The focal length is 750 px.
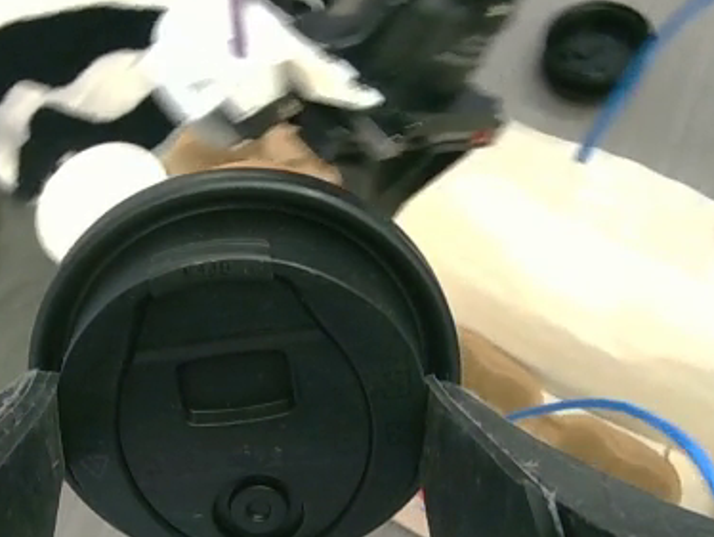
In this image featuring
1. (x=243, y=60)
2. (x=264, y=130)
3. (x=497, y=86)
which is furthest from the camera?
(x=497, y=86)

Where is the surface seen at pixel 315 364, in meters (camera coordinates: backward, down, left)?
(-0.133, 0.017, 0.007)

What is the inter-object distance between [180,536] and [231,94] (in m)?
0.149

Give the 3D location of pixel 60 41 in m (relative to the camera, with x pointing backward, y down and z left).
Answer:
(-0.600, -0.188, 0.245)

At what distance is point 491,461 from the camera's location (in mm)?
104

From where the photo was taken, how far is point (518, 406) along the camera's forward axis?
0.574 m

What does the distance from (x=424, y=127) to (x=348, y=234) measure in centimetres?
17.6

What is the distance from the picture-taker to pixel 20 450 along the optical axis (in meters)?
0.107

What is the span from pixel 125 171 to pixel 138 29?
0.206 metres

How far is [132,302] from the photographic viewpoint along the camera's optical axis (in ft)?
0.409

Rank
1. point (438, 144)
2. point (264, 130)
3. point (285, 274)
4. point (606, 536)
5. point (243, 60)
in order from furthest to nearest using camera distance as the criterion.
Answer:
point (438, 144) → point (264, 130) → point (243, 60) → point (285, 274) → point (606, 536)

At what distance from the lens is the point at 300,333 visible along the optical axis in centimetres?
13.1

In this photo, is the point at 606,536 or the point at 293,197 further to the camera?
the point at 293,197

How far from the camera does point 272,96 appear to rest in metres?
0.252

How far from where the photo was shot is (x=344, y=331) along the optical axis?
0.132 m

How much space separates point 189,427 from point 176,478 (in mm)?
12

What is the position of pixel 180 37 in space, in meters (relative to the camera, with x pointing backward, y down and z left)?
(-0.263, -0.082, 0.063)

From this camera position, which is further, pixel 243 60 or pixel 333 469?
pixel 243 60

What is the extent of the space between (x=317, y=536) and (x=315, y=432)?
0.98 inches

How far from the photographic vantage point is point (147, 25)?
63.2 cm

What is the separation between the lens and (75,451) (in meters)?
0.133

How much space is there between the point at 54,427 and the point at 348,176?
0.221 m
